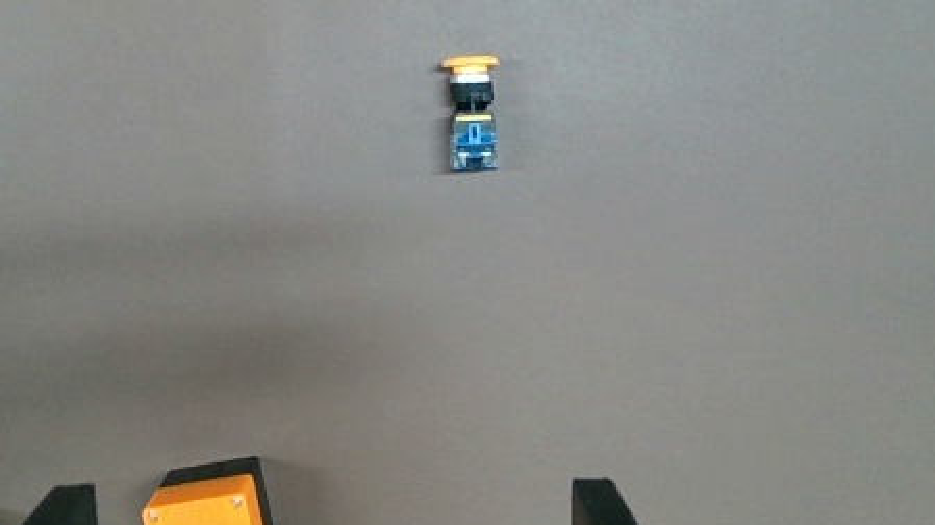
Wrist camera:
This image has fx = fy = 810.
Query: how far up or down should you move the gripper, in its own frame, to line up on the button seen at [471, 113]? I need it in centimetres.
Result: up: 7.5
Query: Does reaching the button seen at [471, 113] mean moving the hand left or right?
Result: right
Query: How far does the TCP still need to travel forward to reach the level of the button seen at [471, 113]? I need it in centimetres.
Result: 38.8
